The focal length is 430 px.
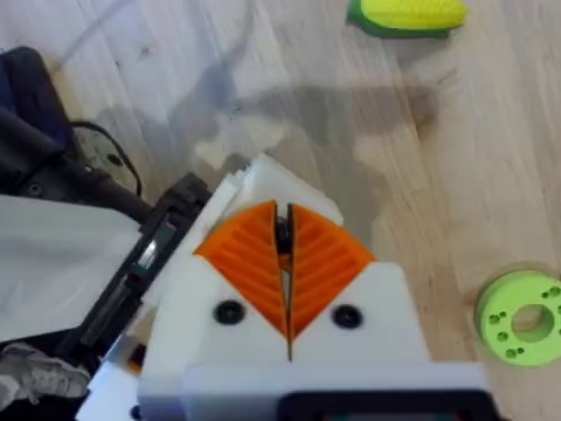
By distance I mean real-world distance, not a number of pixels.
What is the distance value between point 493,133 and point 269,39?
0.208m

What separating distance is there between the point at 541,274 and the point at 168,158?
34.8 centimetres

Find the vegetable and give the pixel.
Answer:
(407, 14)

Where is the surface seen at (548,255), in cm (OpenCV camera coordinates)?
(24.4, 4.1, 38.9)

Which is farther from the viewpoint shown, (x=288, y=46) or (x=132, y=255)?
(x=288, y=46)

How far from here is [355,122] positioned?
36.9 cm

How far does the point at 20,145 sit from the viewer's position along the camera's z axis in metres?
0.196

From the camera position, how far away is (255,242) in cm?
16.1

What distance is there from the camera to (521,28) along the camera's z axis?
34.6 cm

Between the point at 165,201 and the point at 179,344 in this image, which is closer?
the point at 179,344

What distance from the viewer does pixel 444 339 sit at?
0.412 meters

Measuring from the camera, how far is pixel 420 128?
367mm

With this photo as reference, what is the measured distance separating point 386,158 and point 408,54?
0.088 m

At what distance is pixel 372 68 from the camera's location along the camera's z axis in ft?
1.174

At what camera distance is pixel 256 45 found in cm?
35.7

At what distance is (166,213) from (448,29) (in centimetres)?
27.7

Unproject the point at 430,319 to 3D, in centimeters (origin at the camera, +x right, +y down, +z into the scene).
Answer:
(14.3, 10.4, 40.7)

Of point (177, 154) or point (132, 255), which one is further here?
point (177, 154)
